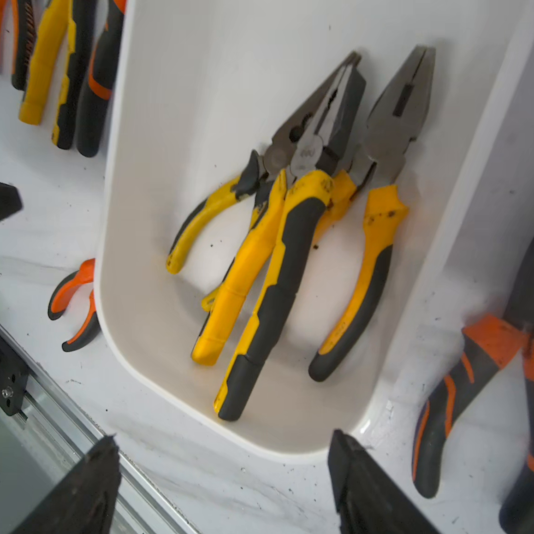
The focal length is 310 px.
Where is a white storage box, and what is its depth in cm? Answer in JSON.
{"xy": [221, 66], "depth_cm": 20.4}
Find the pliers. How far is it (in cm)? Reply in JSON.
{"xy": [529, 327], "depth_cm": 13.8}
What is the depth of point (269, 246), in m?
0.173
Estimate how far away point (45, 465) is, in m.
0.358
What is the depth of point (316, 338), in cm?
19.5
